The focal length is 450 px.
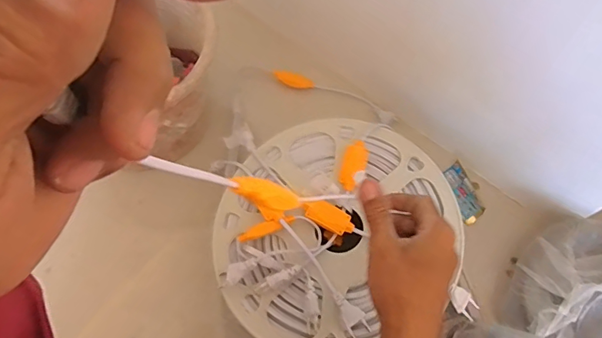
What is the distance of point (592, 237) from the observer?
1.805 feet

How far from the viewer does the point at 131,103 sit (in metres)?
0.128

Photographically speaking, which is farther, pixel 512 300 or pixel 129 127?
pixel 512 300

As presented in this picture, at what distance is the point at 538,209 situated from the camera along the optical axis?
56.7 cm

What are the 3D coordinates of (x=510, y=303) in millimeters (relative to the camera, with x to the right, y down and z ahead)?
(263, 169, 542)

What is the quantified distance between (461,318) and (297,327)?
185mm

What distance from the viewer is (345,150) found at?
57.9 cm

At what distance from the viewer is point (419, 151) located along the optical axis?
0.578 m

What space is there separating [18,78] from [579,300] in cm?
57.3

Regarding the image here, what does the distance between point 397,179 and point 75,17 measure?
495 mm

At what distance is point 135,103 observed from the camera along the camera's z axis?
0.128m

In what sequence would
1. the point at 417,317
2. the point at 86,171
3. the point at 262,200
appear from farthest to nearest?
the point at 417,317, the point at 262,200, the point at 86,171

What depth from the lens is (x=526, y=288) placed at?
53.1 cm

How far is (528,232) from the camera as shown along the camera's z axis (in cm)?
56.8

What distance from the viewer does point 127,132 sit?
0.425ft

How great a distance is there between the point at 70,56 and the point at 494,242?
603 mm

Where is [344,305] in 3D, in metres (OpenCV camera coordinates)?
(0.051, 0.153, 0.507)

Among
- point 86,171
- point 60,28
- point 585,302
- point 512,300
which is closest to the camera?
point 60,28

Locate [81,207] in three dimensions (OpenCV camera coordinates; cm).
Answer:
(-29.7, 5.1, 65.9)

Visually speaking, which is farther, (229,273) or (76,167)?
(229,273)

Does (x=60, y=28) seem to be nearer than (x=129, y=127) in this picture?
Yes

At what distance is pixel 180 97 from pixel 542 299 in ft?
1.626

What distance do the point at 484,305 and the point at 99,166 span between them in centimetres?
57.4
